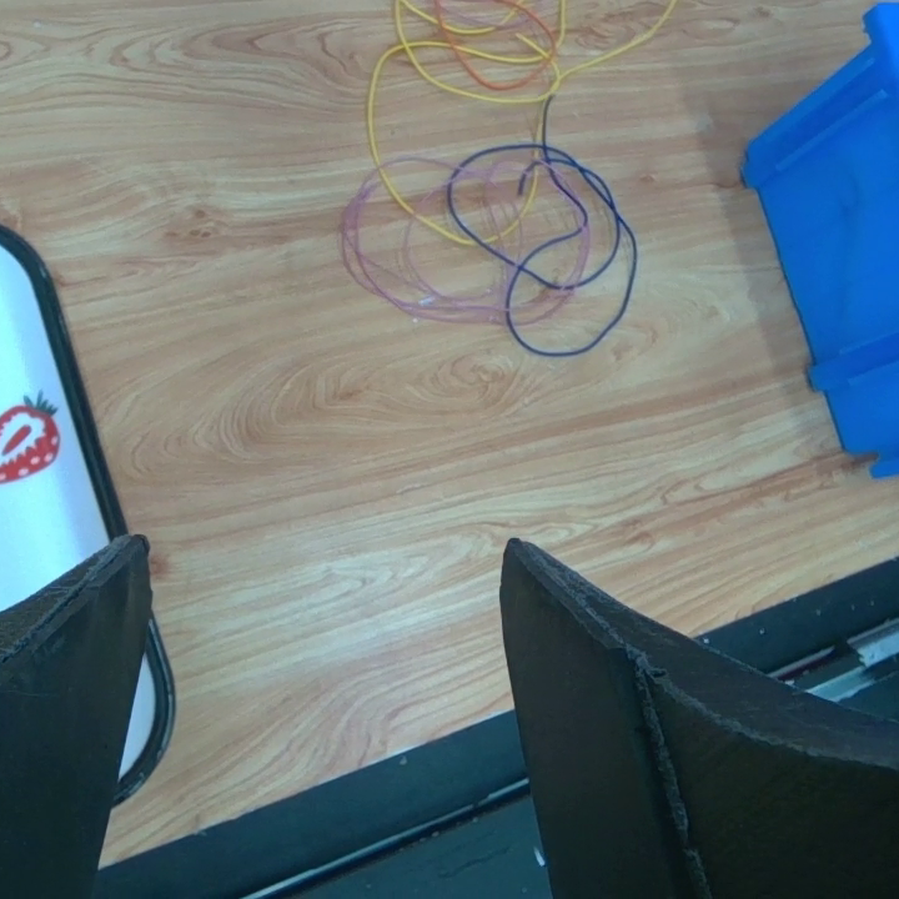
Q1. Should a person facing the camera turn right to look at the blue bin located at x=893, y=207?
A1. no

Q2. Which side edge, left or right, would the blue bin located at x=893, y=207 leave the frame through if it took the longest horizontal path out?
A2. left

